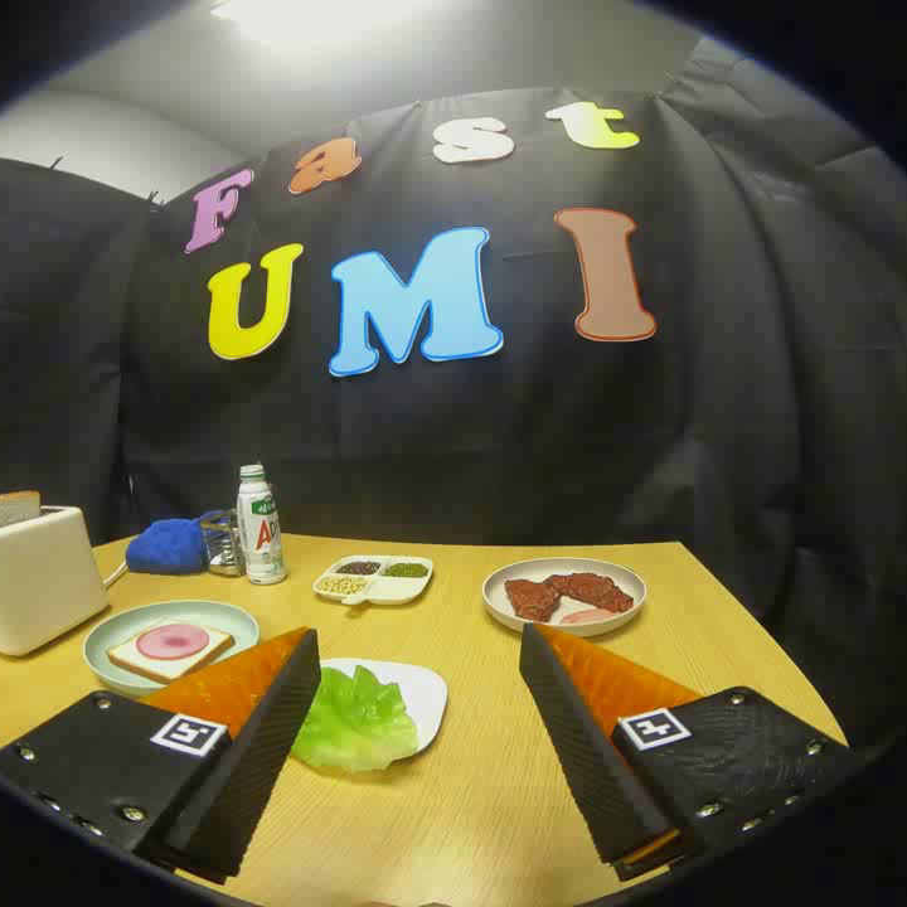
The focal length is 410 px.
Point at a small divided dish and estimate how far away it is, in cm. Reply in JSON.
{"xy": [373, 581], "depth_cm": 56.0}
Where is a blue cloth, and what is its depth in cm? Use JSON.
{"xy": [166, 546], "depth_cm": 58.7}
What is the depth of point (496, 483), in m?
0.718
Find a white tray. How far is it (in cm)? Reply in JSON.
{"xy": [420, 695], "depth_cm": 30.3}
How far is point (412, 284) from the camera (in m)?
0.711
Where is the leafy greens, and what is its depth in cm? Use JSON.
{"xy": [358, 721], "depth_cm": 22.6}
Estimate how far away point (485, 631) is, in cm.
42.8
